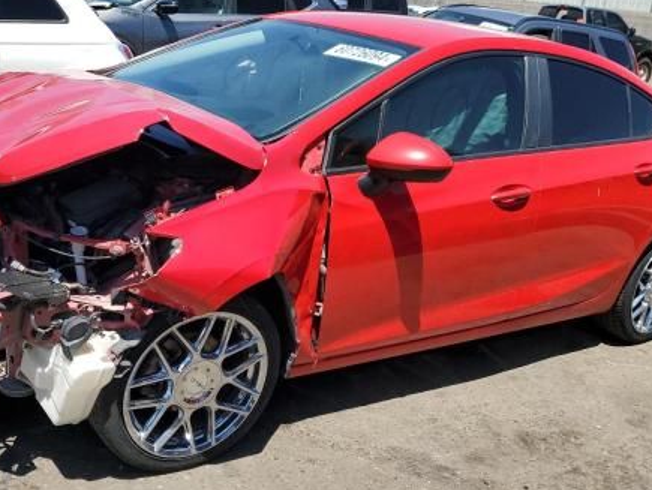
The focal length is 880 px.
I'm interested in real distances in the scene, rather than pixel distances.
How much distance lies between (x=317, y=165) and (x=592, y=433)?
191 cm

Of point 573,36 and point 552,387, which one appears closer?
point 552,387

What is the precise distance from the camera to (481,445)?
3874mm

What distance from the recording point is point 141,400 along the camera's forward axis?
3126 millimetres

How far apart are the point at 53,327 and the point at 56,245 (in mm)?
349

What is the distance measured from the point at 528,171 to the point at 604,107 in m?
0.80

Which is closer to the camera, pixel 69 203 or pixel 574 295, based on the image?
pixel 69 203

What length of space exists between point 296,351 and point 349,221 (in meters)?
0.55

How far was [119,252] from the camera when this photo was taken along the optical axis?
2935 millimetres

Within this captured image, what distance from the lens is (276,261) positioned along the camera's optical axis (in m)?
3.11

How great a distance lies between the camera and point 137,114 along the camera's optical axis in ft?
9.91

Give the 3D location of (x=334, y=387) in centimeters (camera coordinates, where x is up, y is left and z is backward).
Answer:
(-67, -4, -416)

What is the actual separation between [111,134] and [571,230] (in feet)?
7.76

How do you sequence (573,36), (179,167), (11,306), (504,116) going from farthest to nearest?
1. (573,36)
2. (504,116)
3. (179,167)
4. (11,306)

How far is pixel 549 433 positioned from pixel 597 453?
225 millimetres

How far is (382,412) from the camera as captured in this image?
158 inches

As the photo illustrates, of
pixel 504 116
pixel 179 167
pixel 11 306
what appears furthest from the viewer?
pixel 504 116

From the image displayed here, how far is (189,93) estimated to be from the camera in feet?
12.6

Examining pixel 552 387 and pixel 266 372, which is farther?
pixel 552 387

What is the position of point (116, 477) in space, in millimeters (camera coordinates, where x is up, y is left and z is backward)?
(-850, 768, -3205)

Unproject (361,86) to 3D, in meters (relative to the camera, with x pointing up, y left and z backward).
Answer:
(0.64, -0.15, -3.58)

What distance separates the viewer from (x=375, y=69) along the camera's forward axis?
3678 millimetres

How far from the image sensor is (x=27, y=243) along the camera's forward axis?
9.72 ft
